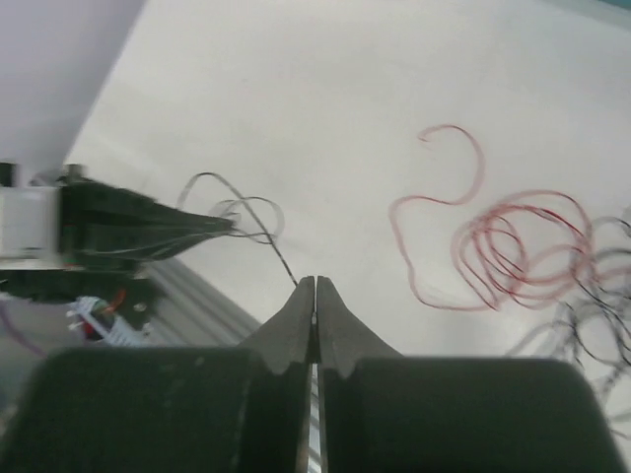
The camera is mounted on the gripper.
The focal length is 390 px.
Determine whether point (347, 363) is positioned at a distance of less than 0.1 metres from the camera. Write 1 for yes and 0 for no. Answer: 1
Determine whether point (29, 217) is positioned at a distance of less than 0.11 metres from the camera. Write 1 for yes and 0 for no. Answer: 0
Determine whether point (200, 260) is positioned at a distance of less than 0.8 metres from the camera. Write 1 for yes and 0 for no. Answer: 1
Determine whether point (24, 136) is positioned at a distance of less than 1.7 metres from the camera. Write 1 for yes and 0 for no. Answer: 1
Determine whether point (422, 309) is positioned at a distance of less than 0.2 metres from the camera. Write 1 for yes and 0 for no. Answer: 0
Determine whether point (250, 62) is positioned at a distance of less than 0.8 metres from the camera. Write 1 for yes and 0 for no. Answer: 1
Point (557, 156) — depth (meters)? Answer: It's 0.378 metres away.
